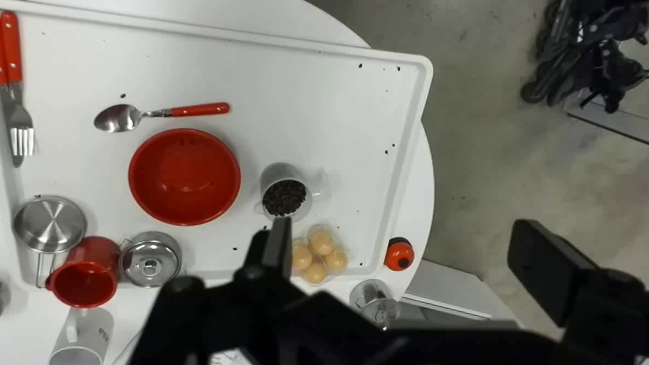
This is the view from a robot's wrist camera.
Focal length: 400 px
From this vantage point, how far off is the red bowl @ (x=184, y=177)? [cm] Return JSON.
Answer:
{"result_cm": 64.8}
What's the range from the camera to the fork @ (x=13, y=67)? [cm] Return JSON.
Answer:
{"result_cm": 53.2}
Compared with the spot at (x=508, y=42), is the spoon @ (x=163, y=113) closer to the camera? Return JSON.
Answer:
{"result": true}
